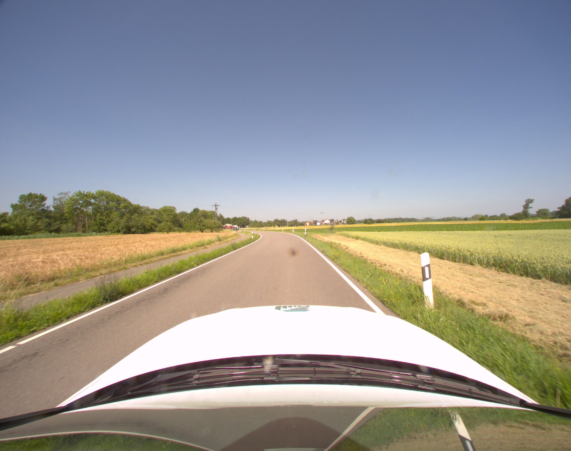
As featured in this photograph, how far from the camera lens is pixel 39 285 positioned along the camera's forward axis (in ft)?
24.7

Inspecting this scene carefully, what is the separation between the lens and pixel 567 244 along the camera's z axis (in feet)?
44.6

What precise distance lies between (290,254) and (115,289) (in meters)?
7.42

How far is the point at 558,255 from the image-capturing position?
316 inches

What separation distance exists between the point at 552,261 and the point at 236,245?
1665 cm

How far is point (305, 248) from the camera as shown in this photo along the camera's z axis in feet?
45.0

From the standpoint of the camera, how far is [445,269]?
9.18m

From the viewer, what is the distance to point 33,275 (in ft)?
25.9

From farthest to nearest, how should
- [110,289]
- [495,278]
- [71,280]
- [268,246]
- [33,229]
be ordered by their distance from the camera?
[33,229]
[268,246]
[71,280]
[495,278]
[110,289]

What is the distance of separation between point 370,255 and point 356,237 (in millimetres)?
16553

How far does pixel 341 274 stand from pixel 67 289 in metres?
8.97

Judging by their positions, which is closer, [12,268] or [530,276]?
[530,276]

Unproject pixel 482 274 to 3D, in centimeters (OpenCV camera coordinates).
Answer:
(732, 187, 809)

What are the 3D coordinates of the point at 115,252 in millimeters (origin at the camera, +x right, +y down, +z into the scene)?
(-11796, 1869, 14459)

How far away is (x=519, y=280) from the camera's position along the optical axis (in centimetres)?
701

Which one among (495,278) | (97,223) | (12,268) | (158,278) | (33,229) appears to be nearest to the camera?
(158,278)

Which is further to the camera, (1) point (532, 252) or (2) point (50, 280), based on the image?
(1) point (532, 252)

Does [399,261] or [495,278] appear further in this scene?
[399,261]

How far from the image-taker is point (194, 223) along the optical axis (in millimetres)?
74485

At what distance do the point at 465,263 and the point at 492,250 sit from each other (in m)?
1.64

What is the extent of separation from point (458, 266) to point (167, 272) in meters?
12.1

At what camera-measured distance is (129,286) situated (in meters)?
5.76

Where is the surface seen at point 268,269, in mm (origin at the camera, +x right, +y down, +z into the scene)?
(-753, 1566, 7521)
